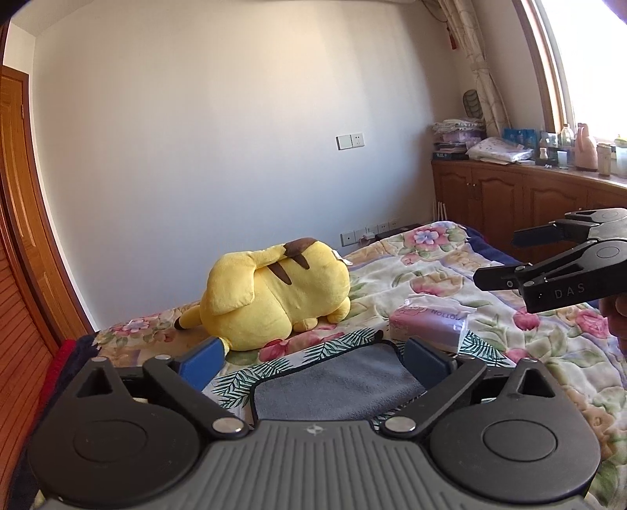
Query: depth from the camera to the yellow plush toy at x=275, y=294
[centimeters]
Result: 69.0 cm
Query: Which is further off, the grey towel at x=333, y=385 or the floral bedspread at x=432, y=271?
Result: The floral bedspread
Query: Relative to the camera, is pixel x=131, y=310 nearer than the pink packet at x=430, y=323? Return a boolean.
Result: False
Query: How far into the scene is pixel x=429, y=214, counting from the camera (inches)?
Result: 76.5 in
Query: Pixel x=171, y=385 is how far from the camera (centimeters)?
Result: 7.4 cm
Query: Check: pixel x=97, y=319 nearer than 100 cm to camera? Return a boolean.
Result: False
